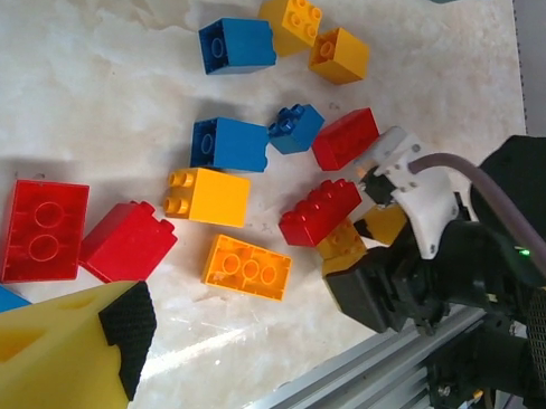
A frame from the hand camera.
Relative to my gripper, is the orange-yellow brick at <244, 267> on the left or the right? I'd say left.
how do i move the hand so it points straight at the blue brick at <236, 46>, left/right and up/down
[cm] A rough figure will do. It needs 7 cm to the left and 0 cm up.
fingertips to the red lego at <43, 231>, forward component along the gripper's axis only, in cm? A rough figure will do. Approximately 10 cm.
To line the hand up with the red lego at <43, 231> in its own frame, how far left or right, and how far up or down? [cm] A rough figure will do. To line the gripper up with the red lego at <43, 231> in its own frame, it should move 15 cm to the left and 6 cm down.
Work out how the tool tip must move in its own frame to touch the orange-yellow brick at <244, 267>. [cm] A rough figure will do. Using the gripper's own axes, the move from the fingertips to the orange-yellow brick at <244, 267> is 6 cm to the left, 13 cm down and 16 cm forward.
